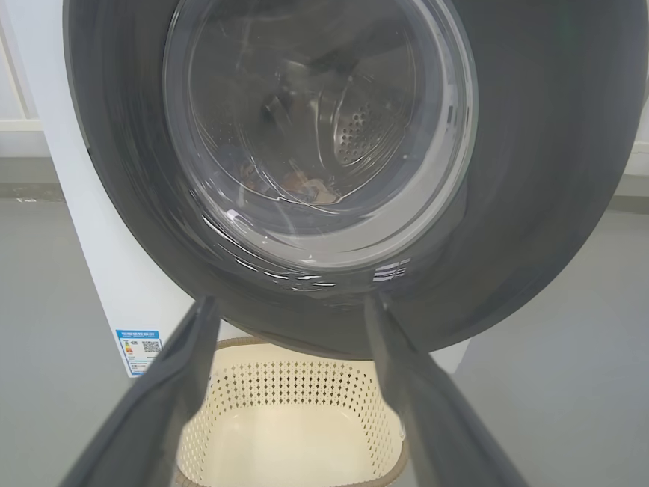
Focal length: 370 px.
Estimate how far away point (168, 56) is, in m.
0.365
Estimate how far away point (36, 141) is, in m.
1.130
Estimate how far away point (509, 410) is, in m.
0.584
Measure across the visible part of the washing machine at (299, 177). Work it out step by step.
Actual span ≈ 52.8 cm
Endpoints: (59, 177), (619, 177)
Apparent span = 619 − 59 = 560 px
